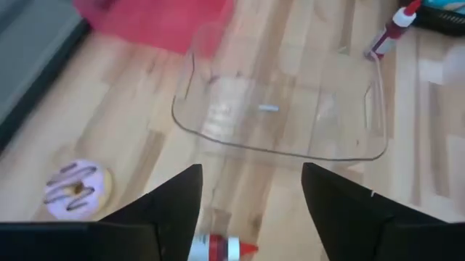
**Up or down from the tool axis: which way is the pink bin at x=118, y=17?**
In the gripper frame, pointing straight at the pink bin at x=118, y=17 requires the gripper to move up.

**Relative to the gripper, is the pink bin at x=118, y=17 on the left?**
Yes

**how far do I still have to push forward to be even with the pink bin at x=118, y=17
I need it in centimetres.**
33.8 centimetres ahead.

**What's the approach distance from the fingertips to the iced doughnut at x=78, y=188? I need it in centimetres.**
Close to 16.9 centimetres.

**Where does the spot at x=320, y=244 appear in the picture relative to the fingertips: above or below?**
The spot at x=320, y=244 appears below the fingertips in the picture.

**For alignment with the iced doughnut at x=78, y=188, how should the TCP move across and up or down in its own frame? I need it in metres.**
Move 0.218 metres to the left and 0.121 metres down.

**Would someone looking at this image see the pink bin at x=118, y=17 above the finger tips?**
Yes.

